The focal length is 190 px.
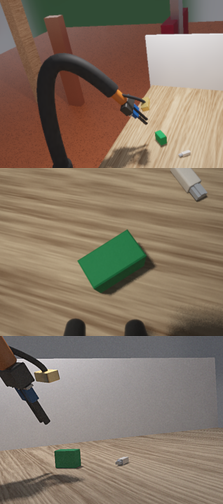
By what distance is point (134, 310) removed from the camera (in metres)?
0.20

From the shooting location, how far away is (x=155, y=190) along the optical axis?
0.24 metres

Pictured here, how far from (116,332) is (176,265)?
0.10m

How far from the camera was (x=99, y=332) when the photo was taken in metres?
0.20

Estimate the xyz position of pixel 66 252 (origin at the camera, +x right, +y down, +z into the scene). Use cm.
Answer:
(-5.5, 0.0, 23.1)

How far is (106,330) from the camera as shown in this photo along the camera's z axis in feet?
0.66

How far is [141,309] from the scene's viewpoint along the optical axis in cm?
20.3

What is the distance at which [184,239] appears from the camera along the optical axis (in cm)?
22.2

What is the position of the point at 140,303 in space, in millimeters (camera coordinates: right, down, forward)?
(31, 55, 205)

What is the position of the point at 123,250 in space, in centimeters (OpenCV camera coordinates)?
(1.1, -0.1, 17.8)

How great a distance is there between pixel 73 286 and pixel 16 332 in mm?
82

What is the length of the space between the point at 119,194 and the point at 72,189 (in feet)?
0.21

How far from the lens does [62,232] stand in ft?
0.79

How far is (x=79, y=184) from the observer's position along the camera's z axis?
0.26 m

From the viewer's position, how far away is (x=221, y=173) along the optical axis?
0.792 ft
